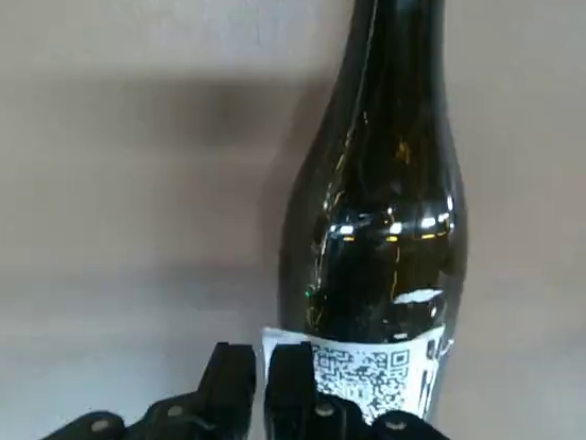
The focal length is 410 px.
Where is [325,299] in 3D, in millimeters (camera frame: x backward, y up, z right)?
(-168, -33, 13)

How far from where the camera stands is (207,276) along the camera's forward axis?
0.763ft

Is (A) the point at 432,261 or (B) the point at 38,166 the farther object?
(B) the point at 38,166

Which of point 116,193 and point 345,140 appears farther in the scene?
point 116,193

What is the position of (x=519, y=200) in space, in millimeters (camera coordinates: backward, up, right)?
(-238, 11, 131)

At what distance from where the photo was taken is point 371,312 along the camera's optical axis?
0.528 feet

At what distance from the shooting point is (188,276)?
0.758 ft

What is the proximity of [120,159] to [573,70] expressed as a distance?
0.233 metres

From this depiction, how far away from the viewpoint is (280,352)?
129 mm

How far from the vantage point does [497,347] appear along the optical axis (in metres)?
0.283

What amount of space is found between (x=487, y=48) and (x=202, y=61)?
0.137 metres

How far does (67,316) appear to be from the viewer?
232 mm

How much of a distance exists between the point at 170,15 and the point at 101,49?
1.34 inches

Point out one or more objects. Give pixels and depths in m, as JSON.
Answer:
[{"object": "bottle", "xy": [382, 242], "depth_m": 0.160}, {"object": "label", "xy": [363, 374], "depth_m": 0.166}]

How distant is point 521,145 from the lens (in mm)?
225

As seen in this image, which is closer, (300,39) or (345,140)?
(345,140)

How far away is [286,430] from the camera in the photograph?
10.4 centimetres

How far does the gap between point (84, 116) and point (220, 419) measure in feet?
0.509
